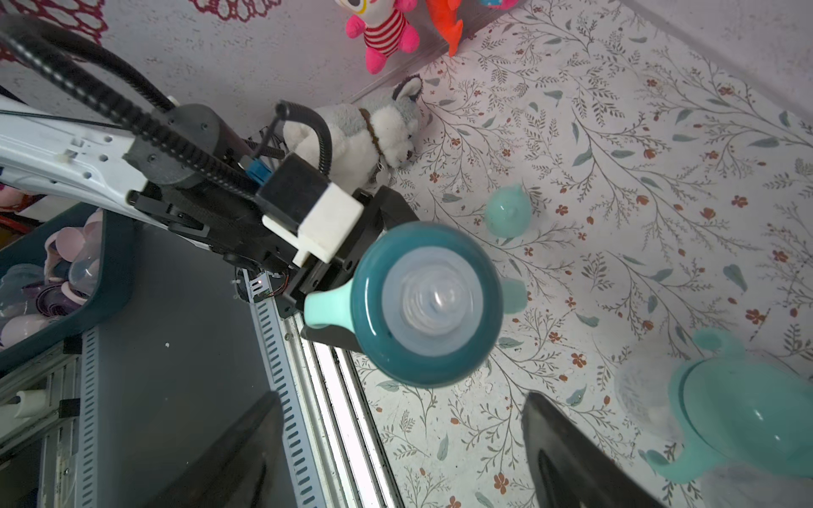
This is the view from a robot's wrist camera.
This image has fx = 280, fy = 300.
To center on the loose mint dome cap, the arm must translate right.
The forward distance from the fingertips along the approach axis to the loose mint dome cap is 31.5 cm.
